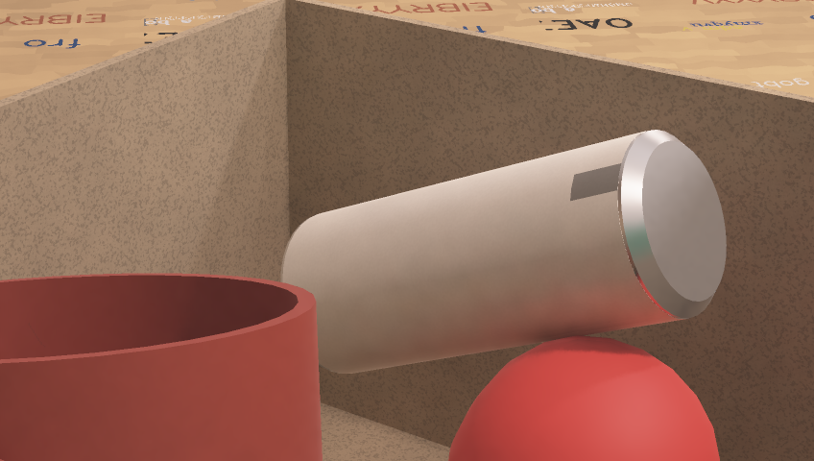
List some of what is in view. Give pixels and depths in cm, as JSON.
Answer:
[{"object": "can", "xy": [514, 255], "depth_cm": 43.1}]

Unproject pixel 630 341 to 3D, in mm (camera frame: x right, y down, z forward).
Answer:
(78, 39, 541)

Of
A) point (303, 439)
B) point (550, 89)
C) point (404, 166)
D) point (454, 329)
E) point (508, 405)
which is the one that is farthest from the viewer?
point (404, 166)

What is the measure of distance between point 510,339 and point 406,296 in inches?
1.30

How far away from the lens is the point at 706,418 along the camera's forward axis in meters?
0.43

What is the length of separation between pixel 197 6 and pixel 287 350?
942 millimetres

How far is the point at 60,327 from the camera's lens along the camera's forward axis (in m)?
0.31

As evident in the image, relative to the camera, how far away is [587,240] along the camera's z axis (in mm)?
416

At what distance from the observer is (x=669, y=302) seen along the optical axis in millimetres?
417

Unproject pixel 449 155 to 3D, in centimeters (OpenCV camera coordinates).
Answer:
(1.5, -2.7, 55.5)

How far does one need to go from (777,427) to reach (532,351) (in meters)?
0.13

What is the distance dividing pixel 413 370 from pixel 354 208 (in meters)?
0.13

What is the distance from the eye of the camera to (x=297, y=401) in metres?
0.25

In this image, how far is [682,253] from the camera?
0.42 m

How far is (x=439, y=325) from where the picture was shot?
456mm

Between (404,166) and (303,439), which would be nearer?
(303,439)

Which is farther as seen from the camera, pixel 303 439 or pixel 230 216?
pixel 230 216

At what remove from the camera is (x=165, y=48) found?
1.704ft
